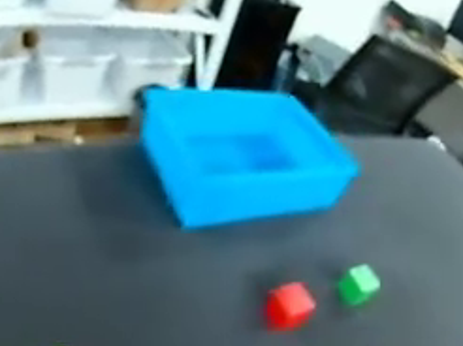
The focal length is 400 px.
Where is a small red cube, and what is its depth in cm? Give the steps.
Location: (288, 305)
Edge pixels: (267, 317), (311, 295)
Apparent span = √((311 - 267)² + (317 - 295)²) = 49 px
Real span ≈ 4.5 cm
Depth = focal length × real span / apparent span = 400 × 4.5 / 49 = 36.7 cm
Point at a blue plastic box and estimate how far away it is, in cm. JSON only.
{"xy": [234, 155], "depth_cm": 53.1}
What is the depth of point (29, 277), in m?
0.307
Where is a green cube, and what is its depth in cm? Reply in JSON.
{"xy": [360, 283], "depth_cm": 39.3}
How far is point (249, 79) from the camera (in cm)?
191.8
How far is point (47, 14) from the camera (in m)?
1.128
